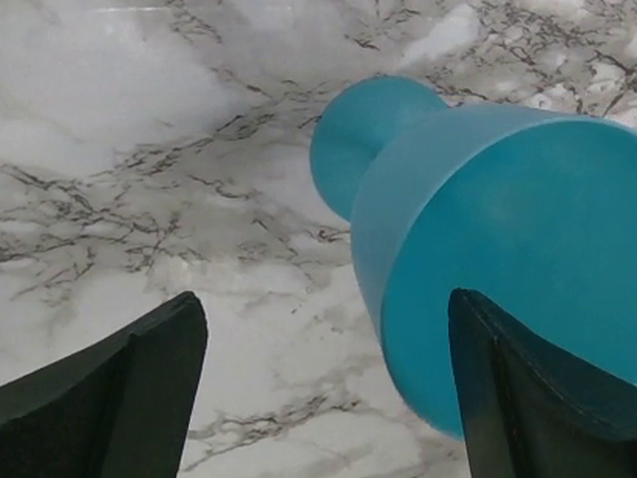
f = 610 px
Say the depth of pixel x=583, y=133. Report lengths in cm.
13.9 centimeters
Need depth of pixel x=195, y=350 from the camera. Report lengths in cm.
14.0 centimeters
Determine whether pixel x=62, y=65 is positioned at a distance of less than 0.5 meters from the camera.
Yes
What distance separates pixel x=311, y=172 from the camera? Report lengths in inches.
11.6 inches
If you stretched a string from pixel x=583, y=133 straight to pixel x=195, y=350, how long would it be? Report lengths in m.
0.103 meters
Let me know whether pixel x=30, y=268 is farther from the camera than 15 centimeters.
Yes
